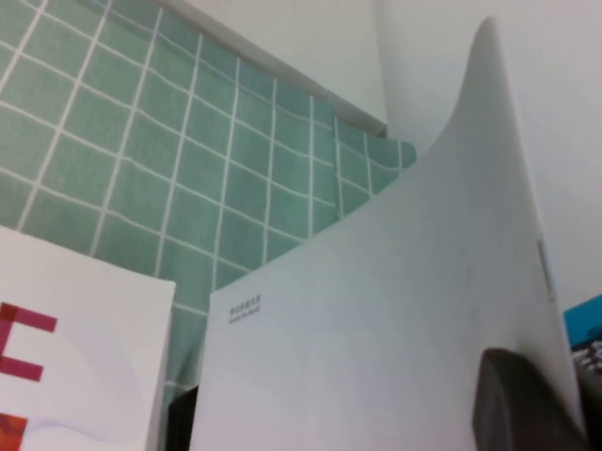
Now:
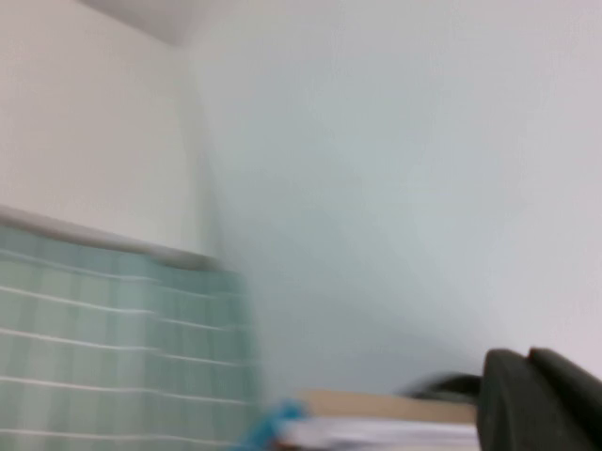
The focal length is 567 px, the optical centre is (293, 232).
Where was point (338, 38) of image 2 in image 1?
out of view
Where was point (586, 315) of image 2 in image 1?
out of view
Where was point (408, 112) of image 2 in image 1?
out of view
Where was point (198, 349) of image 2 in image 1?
[345, 211]
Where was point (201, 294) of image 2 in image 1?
[355, 154]
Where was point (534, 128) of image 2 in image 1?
out of view
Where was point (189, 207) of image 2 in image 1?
[359, 53]
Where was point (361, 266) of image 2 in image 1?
[589, 146]
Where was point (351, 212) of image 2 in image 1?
[589, 78]
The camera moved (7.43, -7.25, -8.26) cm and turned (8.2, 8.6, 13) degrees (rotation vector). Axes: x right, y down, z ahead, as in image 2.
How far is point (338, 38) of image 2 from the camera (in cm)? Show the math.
Same point in image 1: out of view, so can't triangulate
Depth ≈ 59.7 cm
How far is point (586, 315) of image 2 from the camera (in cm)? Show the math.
Same point in image 1: out of view, so can't triangulate
Depth ≈ 37.7 cm
